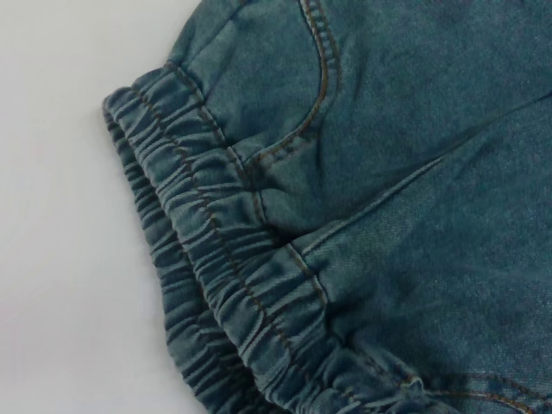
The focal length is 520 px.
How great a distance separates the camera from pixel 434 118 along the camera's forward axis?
265 mm

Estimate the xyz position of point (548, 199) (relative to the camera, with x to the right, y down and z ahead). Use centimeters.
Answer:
(13.2, -0.5, 25.1)

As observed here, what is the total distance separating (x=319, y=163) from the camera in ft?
0.853

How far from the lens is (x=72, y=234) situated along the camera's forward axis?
0.256 meters

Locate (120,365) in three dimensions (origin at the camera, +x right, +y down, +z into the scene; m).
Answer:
(-0.067, 0.071, 0.240)

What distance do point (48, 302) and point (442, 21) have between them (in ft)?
0.796

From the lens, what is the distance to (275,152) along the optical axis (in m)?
0.259

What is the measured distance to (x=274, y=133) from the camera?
0.863 feet

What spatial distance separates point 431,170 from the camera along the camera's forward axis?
0.831 ft

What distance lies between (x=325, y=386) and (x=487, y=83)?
170 mm

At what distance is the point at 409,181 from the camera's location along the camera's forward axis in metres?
0.250

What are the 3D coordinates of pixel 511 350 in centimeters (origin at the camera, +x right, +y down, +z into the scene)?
(10.2, 5.9, 22.3)

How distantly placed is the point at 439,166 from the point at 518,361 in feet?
0.307

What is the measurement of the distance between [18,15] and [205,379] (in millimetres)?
217

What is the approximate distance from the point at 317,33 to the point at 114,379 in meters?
0.198

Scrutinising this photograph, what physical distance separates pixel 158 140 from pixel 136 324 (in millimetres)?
88

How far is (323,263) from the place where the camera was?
0.769 ft

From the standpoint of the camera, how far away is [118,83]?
10.85 inches

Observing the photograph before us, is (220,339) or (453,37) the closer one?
(220,339)
